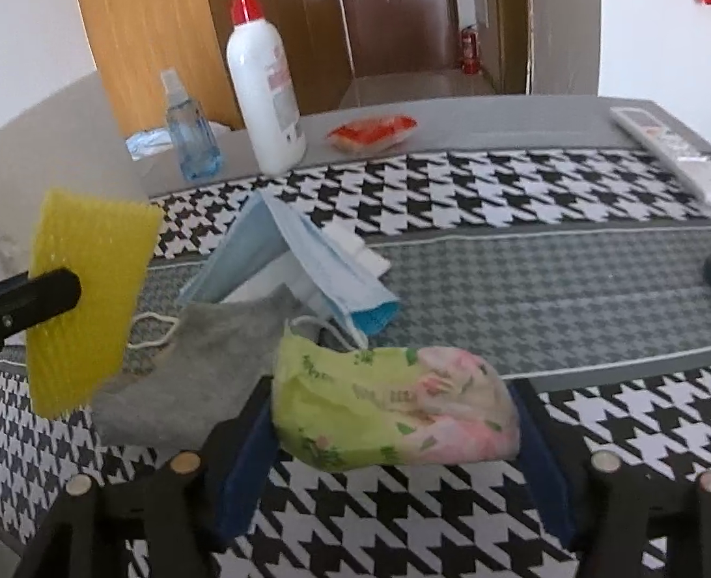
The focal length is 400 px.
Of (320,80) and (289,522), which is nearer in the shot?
(289,522)

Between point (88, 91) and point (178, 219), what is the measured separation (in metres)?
0.150

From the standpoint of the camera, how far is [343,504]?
142 mm

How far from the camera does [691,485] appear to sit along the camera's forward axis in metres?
0.057

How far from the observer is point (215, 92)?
4.230ft

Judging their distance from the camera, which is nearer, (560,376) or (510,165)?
(560,376)

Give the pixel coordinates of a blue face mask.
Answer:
(302,253)

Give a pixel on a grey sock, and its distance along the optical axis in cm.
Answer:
(185,364), 18.1 cm

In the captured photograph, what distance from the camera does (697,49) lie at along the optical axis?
773mm

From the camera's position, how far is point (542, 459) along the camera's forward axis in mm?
80

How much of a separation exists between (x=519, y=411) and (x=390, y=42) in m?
3.859

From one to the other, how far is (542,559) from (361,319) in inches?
5.24

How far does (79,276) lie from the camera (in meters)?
0.148

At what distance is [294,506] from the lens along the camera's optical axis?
144 mm

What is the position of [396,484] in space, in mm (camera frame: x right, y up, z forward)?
(15, -77, 144)

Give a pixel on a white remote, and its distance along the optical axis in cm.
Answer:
(674, 149), 25.3 cm

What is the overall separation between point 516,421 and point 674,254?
19.4 cm

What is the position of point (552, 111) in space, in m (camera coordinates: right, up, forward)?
(0.221, 0.203, 0.383)

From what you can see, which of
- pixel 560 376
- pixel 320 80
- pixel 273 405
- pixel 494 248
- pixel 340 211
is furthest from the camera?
pixel 320 80

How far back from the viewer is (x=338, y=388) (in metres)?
0.104

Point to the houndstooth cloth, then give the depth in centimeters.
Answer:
(394, 539), 12.7 centimeters
